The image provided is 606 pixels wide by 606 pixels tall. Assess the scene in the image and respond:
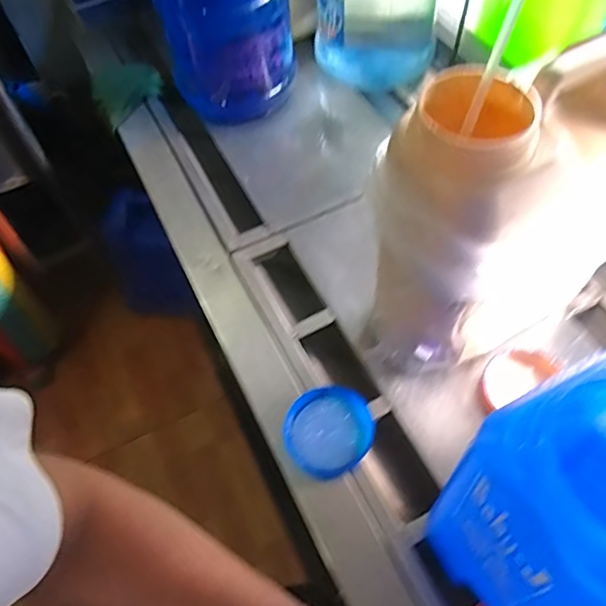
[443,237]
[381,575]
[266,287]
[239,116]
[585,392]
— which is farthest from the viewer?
[239,116]

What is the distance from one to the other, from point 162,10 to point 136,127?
0.253 m

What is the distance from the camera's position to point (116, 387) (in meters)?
1.614

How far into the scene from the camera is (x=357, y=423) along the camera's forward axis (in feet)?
2.600

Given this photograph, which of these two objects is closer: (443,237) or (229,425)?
(443,237)

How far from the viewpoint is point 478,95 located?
526mm

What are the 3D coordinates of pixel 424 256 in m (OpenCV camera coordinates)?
(0.143, -0.054, 0.636)

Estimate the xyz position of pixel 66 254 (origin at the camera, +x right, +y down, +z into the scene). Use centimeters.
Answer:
(-67.6, -13.8, 157.6)

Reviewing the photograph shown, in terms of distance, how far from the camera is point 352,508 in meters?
0.742

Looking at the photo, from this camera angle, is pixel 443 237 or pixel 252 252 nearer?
pixel 443 237

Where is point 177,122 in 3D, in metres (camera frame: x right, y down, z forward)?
(-0.282, -0.406, 1.239)

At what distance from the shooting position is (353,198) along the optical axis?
103.8cm

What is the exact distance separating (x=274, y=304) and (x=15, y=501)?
66.8cm

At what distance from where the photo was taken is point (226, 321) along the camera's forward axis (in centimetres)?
93.9

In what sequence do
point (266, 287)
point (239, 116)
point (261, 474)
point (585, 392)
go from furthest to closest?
point (261, 474) → point (239, 116) → point (266, 287) → point (585, 392)

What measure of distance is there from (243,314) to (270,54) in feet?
1.835

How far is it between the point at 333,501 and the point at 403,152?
0.472 m

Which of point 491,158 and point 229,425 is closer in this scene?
point 491,158

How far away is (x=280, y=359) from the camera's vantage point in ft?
2.907

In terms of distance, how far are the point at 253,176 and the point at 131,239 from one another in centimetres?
51.5

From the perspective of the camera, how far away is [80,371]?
5.366 ft

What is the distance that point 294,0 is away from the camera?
1284mm

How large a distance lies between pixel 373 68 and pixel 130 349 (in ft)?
3.393
